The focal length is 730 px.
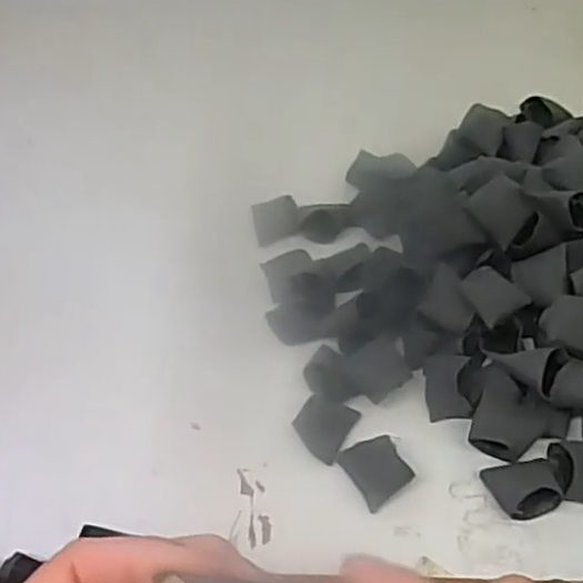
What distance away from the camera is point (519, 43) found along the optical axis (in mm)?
715

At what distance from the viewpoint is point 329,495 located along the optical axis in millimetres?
443

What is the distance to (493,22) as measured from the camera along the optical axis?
73.0 centimetres

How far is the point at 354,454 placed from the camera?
0.456 metres

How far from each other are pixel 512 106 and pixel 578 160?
0.148 m

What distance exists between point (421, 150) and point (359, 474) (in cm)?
29.3

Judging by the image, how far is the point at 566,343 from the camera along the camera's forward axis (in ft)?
1.471

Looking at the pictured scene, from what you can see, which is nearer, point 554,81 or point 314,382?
point 314,382

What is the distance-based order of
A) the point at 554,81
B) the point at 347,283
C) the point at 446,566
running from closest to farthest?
the point at 446,566
the point at 347,283
the point at 554,81

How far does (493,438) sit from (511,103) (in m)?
0.339

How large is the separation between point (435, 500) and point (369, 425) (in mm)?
63

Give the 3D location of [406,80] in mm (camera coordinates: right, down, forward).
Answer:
(105, -191, 673)

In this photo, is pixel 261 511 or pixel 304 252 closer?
pixel 261 511

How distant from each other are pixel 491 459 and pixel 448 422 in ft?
0.118

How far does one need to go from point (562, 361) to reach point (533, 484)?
8.1 centimetres

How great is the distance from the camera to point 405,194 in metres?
0.564

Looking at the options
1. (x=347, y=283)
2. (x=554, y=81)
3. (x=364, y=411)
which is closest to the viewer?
(x=364, y=411)

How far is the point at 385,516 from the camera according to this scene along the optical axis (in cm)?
43.3

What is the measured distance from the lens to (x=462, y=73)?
26.67 inches

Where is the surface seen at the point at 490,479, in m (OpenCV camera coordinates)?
(0.121, 0.115, 0.436)

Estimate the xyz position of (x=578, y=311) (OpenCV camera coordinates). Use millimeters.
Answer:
(180, 13, 454)

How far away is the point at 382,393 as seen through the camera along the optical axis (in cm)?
47.9
